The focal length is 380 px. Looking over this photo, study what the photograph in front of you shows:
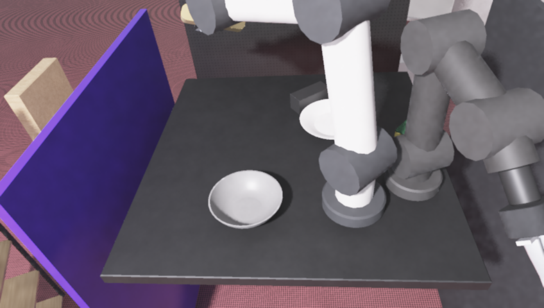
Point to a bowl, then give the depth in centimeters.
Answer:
[245, 199], 86.6 centimeters

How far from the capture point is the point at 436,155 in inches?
30.21

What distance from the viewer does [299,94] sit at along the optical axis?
1086 mm

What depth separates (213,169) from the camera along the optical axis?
0.953 m

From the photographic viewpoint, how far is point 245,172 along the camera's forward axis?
34.48 inches

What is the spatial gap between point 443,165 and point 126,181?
0.785m

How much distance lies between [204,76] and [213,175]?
64.7 cm

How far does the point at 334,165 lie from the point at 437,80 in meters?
0.237

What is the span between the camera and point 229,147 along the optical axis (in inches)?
39.80

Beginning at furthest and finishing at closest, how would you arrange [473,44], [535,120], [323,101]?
[323,101], [473,44], [535,120]

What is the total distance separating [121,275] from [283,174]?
0.417 metres

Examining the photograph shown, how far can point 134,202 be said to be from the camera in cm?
89.0

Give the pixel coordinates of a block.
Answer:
(308,96)

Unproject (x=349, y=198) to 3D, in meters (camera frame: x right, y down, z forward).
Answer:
(0.159, 0.092, 0.773)

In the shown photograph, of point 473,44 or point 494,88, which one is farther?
point 473,44

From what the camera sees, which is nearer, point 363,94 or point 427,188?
point 363,94

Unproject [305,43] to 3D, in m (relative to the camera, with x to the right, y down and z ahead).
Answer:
(0.119, -0.395, 1.348)

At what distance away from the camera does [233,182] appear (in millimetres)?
875

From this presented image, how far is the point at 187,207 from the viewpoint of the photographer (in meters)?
0.866
